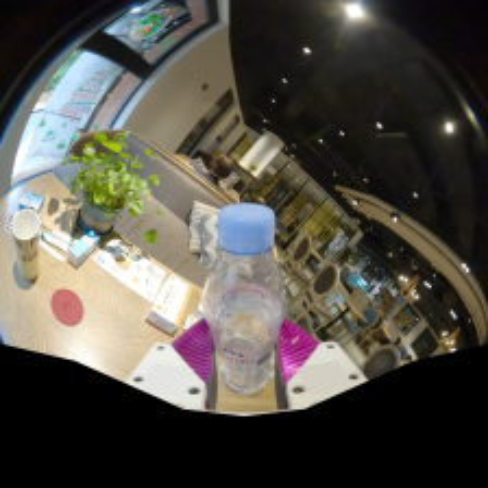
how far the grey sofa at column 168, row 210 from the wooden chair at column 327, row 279 around 205.0 cm
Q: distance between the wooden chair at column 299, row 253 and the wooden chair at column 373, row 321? around 193.4 cm
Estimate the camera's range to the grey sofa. around 139.1 cm
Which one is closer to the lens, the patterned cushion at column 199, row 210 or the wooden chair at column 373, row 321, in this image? the patterned cushion
